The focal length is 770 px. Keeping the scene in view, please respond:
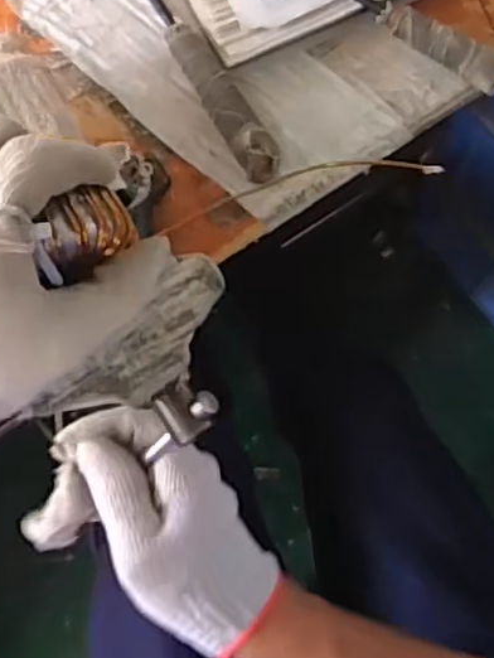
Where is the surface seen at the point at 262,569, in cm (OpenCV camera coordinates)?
(1.0, 13.2, 45.8)

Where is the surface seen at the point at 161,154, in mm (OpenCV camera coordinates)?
(-59, -121, 523)

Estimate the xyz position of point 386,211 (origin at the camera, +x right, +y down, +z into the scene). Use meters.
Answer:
(0.225, -0.191, 1.212)

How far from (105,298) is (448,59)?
0.310 meters

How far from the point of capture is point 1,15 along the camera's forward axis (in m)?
0.552

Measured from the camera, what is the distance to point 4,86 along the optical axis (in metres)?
0.412

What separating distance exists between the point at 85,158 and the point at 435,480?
17.20 inches

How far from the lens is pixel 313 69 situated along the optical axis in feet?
1.735

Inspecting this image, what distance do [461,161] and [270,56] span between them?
53.2 cm

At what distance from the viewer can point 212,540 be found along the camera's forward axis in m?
0.435

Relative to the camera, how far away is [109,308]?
339 mm

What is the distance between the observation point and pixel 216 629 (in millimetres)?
439

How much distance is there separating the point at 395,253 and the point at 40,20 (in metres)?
0.788

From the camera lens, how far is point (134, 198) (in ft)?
1.297

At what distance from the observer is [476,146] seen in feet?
2.979

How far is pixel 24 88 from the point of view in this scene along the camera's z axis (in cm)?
41.0
